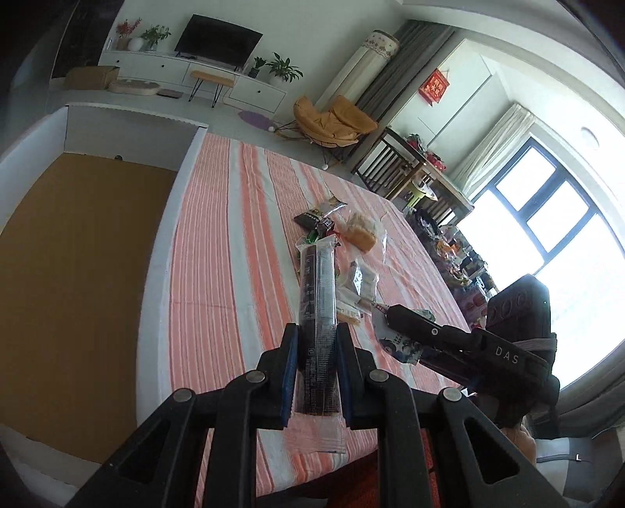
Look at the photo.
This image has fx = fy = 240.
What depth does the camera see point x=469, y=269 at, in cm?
108.3 centimetres
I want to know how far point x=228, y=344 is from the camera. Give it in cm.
24.6 centimetres
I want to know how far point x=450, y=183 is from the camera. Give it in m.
2.115 metres
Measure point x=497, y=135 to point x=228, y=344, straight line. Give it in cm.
380.5 centimetres
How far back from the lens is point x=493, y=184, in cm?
264.7 centimetres
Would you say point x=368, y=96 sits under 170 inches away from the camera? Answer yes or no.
Yes
